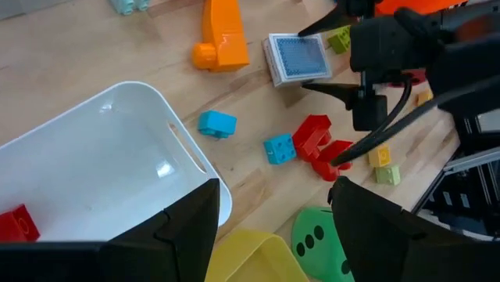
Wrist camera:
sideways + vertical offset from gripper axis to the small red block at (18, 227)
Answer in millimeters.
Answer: left: 187 and down: 69
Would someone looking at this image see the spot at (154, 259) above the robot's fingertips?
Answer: no
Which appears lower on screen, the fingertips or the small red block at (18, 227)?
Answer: the small red block at (18, 227)
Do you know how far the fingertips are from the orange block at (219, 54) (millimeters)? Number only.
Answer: 202
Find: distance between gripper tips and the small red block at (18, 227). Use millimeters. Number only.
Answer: 208
